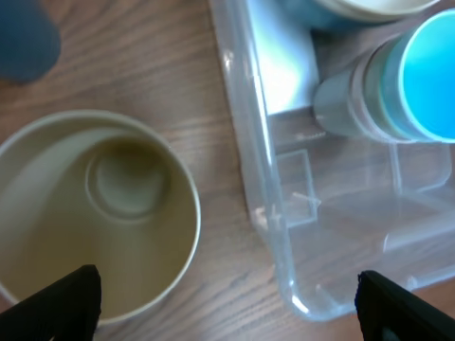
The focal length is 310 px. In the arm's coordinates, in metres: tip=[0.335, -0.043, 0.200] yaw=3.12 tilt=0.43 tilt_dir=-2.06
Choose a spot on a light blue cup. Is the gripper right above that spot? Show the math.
Light blue cup: pixel (449, 76)
Spot straight below the gripper: (186, 189)
Error right in the image ~ 0.173 m
Error up in the image ~ 0.092 m
Image right, in the arm's axes = (cos(yaw), sin(yaw)) = (cos(3.12), sin(3.12)) = (-1.000, 0.022)
Image up, in the arm's axes = (-sin(yaw), cos(yaw)) = (-0.022, -1.000)
Move = error right * image right + error up * image up = 0.173 * (-1.000, 0.022) + 0.092 * (-0.022, -1.000) = (-0.175, -0.088) m
Goal = tip + move = (0.335, -0.043) + (-0.175, -0.088) = (0.160, -0.131) m
Distance to move = sqrt((-0.175)**2 + (-0.088)**2) = 0.196 m
Lined up (within 0.02 m)? 0.196 >= 0.02, so no
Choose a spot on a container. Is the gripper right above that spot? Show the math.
Container: pixel (339, 221)
Spot straight below the gripper: (186, 189)
Error right in the image ~ 0.166 m
Error up in the image ~ -0.038 m
Image right, in the arm's axes = (cos(yaw), sin(yaw)) = (cos(3.12), sin(3.12)) = (-1.000, 0.022)
Image up, in the arm's axes = (-sin(yaw), cos(yaw)) = (-0.022, -1.000)
Move = error right * image right + error up * image up = 0.166 * (-1.000, 0.022) + (-0.038) * (-0.022, -1.000) = (-0.165, 0.042) m
Goal = tip + move = (0.335, -0.043) + (-0.165, 0.042) = (0.170, -0.001) m
Distance to move = sqrt((-0.165)**2 + 0.042**2) = 0.170 m
Lined up (within 0.02 m)? 0.170 >= 0.02, so no
